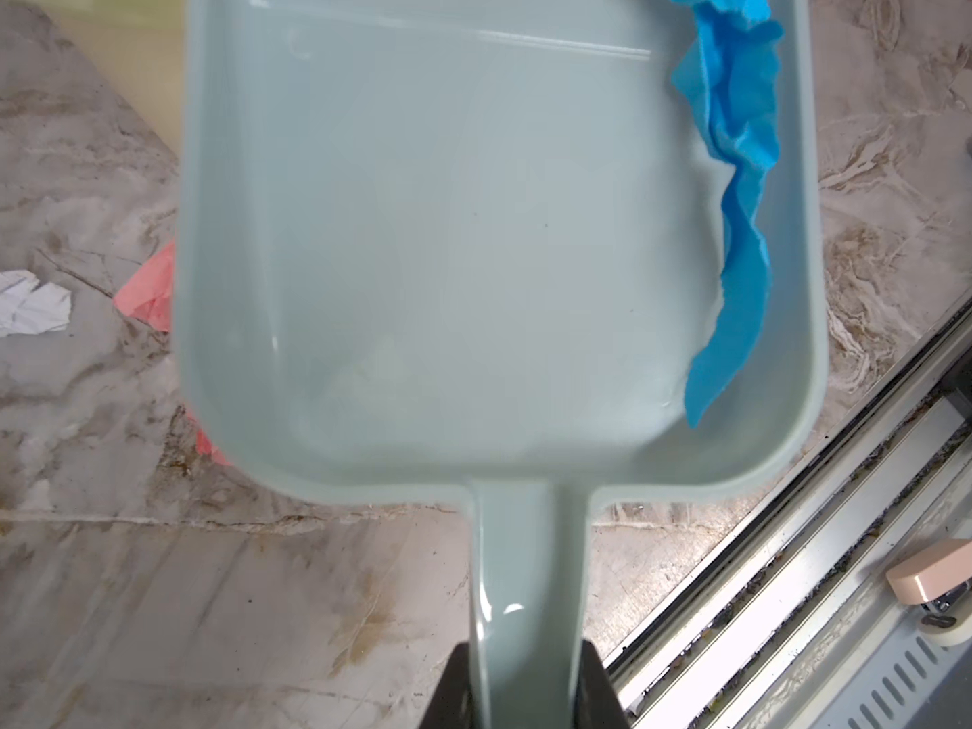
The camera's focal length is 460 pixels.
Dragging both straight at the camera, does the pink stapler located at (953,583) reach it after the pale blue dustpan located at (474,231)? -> yes
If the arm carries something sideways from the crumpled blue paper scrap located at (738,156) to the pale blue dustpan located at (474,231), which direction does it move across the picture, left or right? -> left
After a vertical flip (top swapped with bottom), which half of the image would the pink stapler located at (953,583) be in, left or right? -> right
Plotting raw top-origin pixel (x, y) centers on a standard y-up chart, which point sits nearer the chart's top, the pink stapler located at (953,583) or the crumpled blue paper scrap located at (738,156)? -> the pink stapler
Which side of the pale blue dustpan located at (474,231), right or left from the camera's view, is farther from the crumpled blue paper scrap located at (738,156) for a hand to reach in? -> left
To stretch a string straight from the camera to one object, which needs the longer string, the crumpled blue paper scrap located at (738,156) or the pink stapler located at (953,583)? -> the pink stapler
